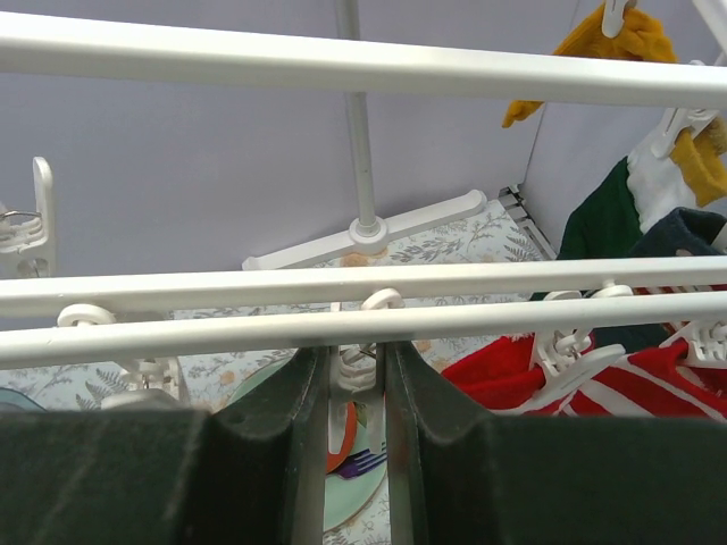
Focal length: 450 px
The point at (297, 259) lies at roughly 64 centimetres from the camera.
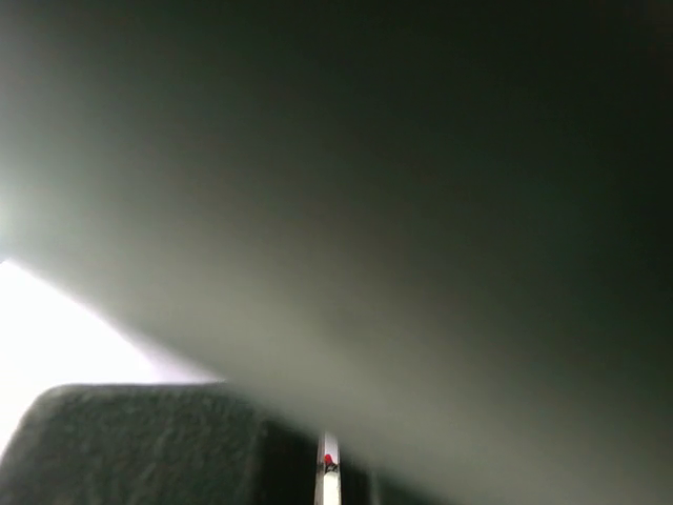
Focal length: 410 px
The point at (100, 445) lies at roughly 3 centimetres from the camera.
